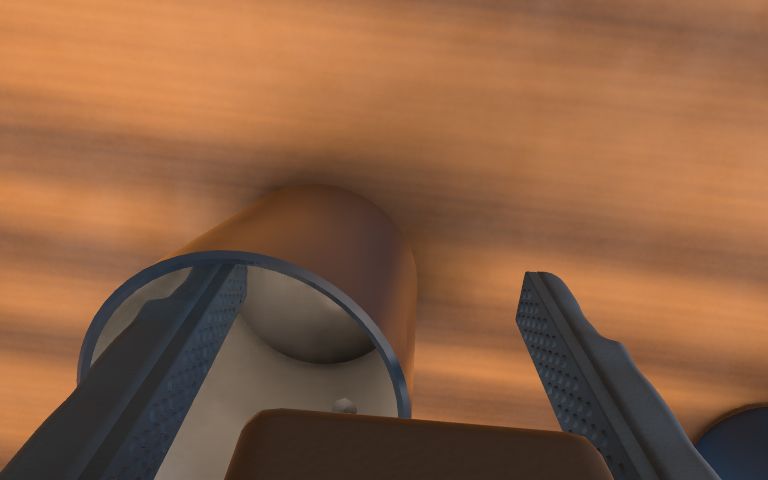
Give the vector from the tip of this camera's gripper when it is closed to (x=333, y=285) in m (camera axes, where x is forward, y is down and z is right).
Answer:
(-0.047, -0.003, -0.011)

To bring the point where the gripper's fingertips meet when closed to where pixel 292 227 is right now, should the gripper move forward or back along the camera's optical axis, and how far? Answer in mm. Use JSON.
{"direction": "back", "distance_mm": 23}

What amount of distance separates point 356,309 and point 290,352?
11.4cm

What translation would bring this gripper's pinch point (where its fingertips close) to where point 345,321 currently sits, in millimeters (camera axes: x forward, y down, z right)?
(53, 19, -15)

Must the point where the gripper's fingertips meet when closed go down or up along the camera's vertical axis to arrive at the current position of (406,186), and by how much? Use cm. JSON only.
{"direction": "up", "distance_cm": 3.3}

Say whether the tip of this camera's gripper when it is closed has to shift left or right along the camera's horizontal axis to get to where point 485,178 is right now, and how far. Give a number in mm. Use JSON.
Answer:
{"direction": "right", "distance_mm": 37}

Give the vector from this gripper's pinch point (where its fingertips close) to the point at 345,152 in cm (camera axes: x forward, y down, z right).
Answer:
(4.0, -4.5, -1.4)

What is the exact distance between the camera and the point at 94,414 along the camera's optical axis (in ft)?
0.298

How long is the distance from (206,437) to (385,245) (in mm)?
79

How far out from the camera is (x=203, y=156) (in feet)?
0.692

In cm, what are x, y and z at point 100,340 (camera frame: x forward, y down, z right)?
(13.2, 2.3, -6.6)

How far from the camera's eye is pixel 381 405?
0.569ft

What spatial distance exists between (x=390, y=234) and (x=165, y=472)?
0.316 ft

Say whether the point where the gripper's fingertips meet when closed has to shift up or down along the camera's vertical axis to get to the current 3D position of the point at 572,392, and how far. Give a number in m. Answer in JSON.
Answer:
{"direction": "down", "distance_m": 0.020}

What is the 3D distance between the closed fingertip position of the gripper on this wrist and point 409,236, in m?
0.053

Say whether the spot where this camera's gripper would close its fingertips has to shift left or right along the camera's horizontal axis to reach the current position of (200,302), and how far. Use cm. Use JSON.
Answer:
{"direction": "left", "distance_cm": 4.2}

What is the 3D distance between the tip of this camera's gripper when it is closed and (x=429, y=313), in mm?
67

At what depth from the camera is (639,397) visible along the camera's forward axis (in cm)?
11.0

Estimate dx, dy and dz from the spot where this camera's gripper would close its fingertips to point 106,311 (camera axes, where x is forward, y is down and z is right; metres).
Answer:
(-0.041, 0.003, -0.063)

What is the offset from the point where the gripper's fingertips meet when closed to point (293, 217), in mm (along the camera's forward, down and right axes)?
(-14, -19, -25)
